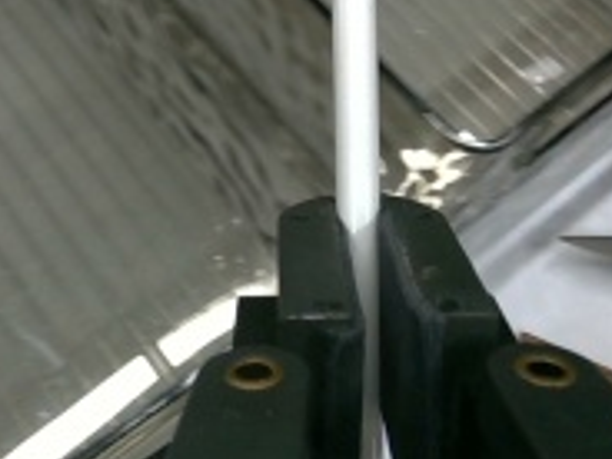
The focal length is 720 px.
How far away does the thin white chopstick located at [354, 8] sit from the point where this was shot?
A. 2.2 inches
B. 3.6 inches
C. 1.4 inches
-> B
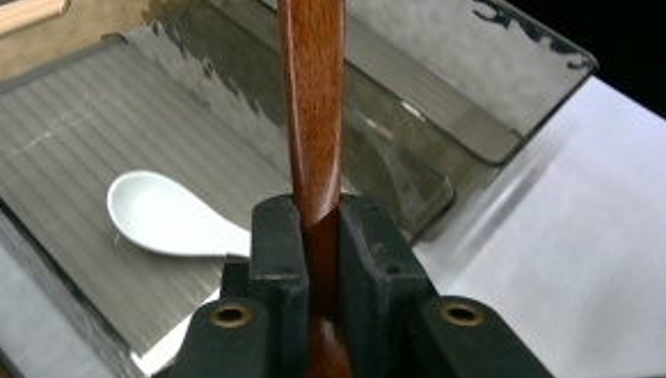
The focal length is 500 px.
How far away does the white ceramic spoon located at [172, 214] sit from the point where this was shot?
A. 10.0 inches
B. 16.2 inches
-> A
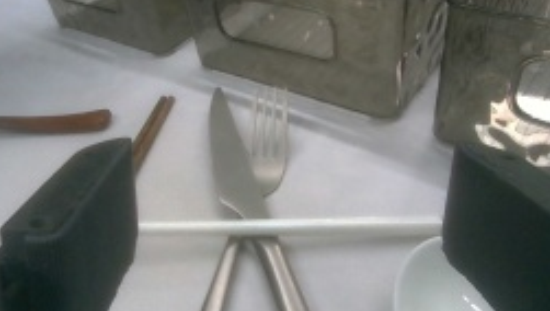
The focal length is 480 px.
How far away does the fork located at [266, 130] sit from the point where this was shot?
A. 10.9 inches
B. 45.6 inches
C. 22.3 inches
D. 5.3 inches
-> A
